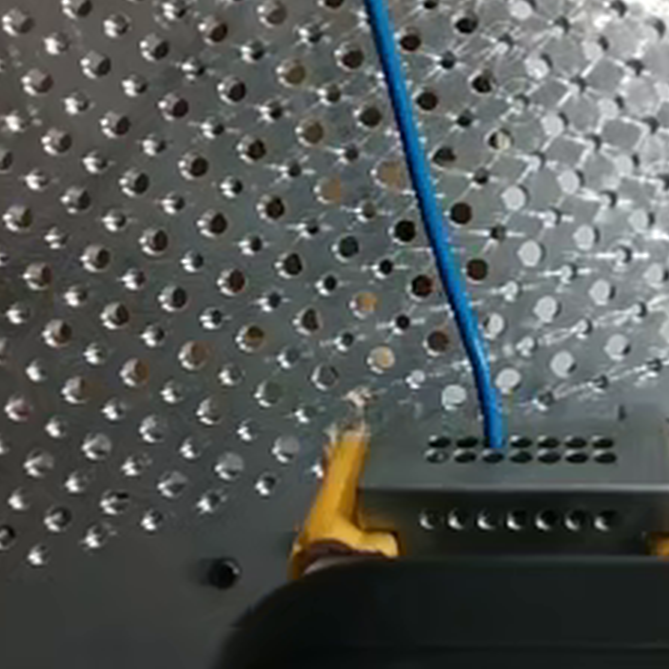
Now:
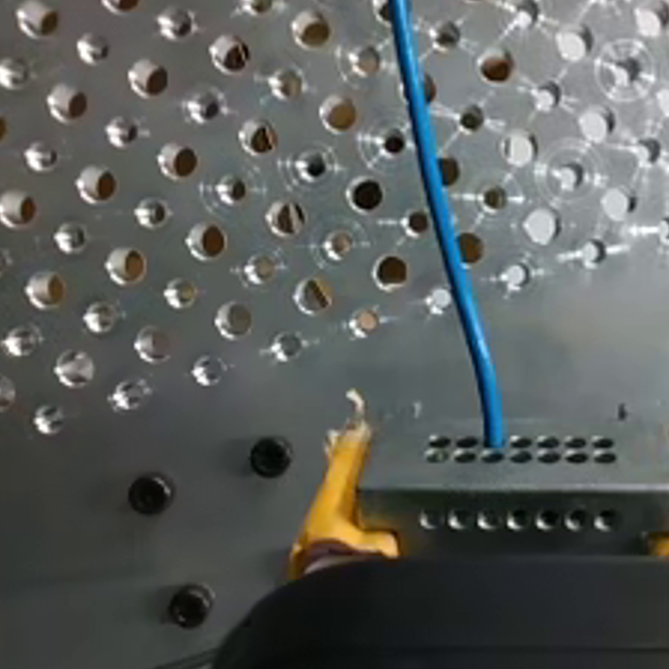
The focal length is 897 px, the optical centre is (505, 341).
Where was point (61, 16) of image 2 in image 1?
[170, 239]
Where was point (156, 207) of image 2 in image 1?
[234, 369]
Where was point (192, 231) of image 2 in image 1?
[259, 386]
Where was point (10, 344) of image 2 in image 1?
[129, 467]
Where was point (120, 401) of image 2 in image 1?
[206, 506]
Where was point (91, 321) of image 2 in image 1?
[186, 450]
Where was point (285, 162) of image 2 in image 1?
[325, 338]
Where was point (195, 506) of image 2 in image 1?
[258, 581]
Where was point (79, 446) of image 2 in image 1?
[176, 538]
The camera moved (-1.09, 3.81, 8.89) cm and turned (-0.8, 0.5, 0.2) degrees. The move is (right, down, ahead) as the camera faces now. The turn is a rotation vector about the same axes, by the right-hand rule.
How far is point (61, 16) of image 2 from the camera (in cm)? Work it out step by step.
In image 1: (170, 239)
Lens distortion: small
With the camera's turn undone = (170, 239) rotated by (0.8, -0.5, -0.2) degrees = (160, 227)
Shift in y = 227 - 16 = 211 px
Pixels from centre = 227 - 341 = -114 px
Depth = (focal length * move down - pixels from centre * move ahead) / shift = (897 * 3.81 - (-114) * 8.89) / 211 = (3417.57 - (-1013.46)) / 211 = 4431.03 / 211 = 21.0 cm
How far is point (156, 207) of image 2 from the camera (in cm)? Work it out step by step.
In image 1: (234, 369)
Lens distortion: small
With the camera's turn undone = (234, 369) rotated by (0.8, -0.5, -0.2) degrees = (226, 357)
Shift in y = 357 - 207 = 150 px
Pixels from centre = 357 - 341 = 16 px
Depth = (focal length * move down - pixels from centre * move ahead) / shift = (897 * 3.81 - 16 * 8.89) / 150 = (3417.57 - 142.24) / 150 = 3275.33 / 150 = 21.8 cm
